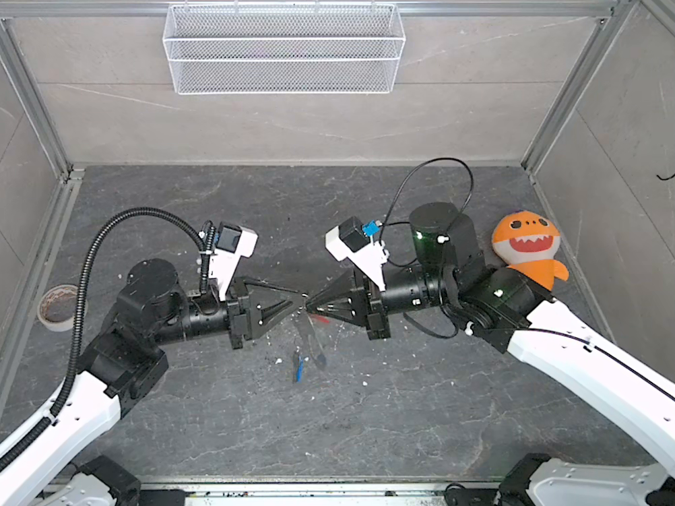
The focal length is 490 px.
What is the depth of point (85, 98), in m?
1.112
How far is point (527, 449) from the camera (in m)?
0.821
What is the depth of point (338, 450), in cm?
81.5
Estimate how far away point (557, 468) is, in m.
0.630
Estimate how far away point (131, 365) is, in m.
0.548
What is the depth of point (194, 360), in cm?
91.6
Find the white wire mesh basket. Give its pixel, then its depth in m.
(361, 54), 0.901 m
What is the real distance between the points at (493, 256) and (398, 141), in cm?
35.2
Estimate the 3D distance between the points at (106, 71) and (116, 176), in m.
0.267
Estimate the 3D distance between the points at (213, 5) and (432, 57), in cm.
46.5
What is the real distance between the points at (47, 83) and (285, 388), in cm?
82.5
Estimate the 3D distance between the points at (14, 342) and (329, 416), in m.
0.622
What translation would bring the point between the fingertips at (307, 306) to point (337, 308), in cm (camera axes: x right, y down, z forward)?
3.9, 0.2, -0.2
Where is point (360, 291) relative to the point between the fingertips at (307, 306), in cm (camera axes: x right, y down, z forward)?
6.3, -2.8, -4.7
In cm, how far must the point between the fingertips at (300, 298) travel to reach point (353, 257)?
10.4
